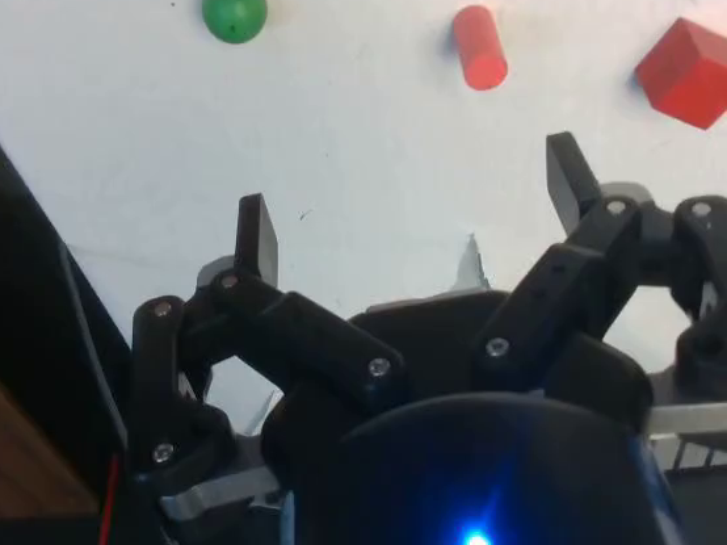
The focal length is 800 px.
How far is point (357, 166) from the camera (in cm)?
67.0
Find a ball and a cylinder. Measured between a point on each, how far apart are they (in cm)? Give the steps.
Ball: at (232, 7), depth ~ 52.0 cm
Cylinder: at (479, 47), depth ~ 52.5 cm
Offset across the image ~ 16.3 cm
Depth offset = 52.5 - 52.0 = 0.5 cm
Straight-line distance = sqrt(offset across the image**2 + depth offset**2) = sqrt(16.3**2 + 0.5**2) = 16.3 cm
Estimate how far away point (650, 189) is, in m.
0.693
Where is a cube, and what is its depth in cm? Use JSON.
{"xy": [684, 70], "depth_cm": 54.6}
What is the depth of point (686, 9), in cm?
56.5
